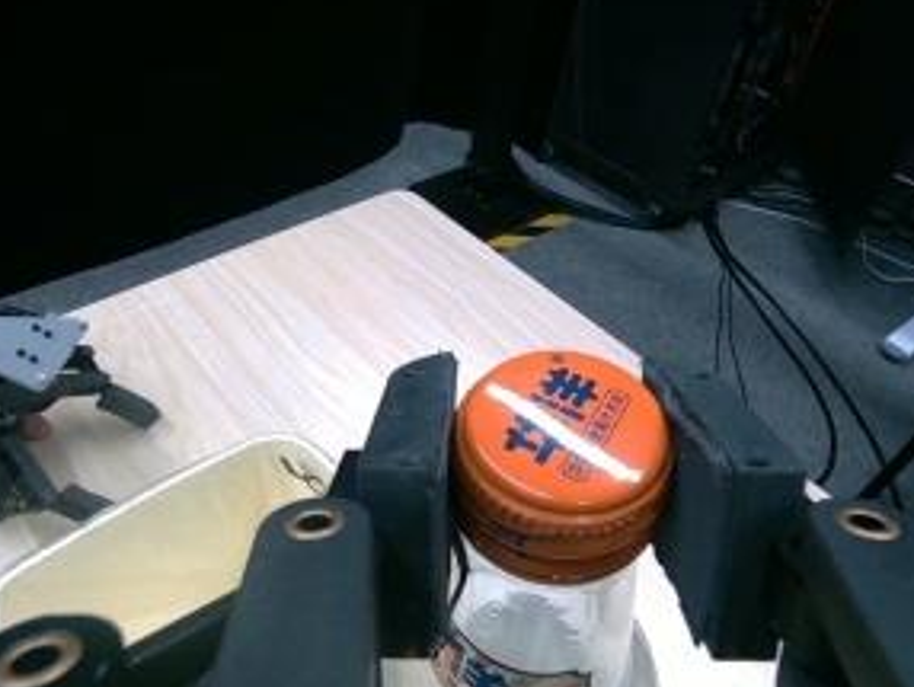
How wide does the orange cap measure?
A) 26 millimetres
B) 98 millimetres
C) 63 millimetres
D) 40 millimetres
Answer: A) 26 millimetres
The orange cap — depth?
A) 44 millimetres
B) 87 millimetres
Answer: B) 87 millimetres
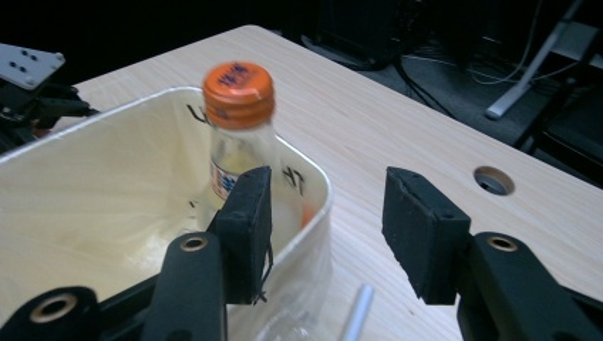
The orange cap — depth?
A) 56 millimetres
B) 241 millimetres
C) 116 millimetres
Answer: C) 116 millimetres
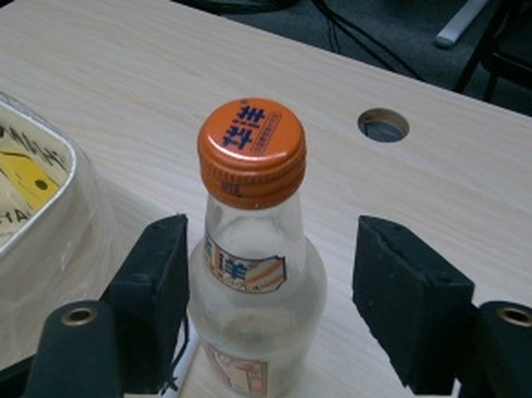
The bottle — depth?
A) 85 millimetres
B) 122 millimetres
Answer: B) 122 millimetres
